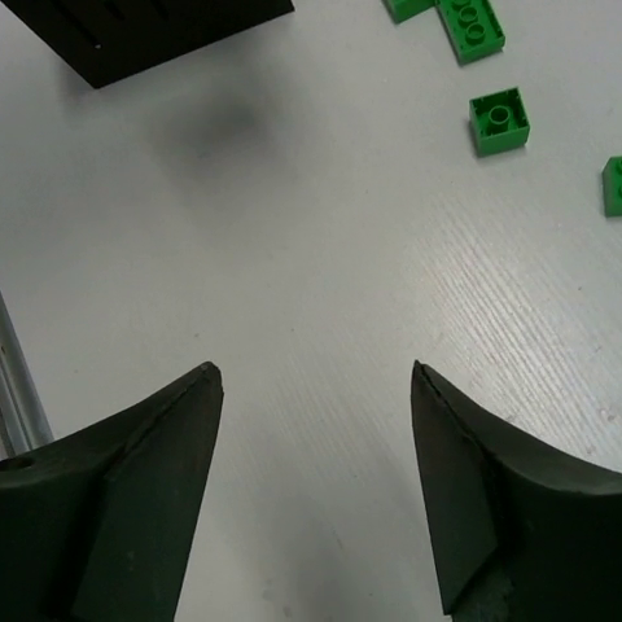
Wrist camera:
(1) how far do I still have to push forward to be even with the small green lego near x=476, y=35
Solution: ~30.4 cm
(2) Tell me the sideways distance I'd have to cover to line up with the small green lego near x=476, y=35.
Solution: right by 10.4 cm
